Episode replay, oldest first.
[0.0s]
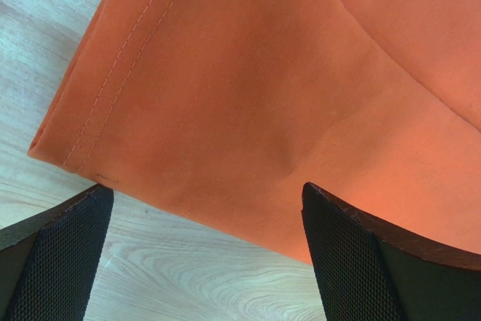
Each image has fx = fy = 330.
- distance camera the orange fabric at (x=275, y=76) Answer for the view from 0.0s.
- 14.3cm.
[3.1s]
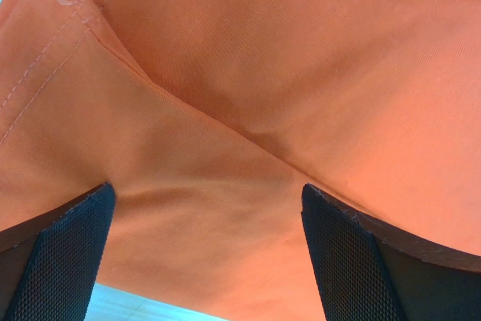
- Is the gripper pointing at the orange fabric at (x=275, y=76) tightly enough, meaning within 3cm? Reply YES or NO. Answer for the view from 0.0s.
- NO.
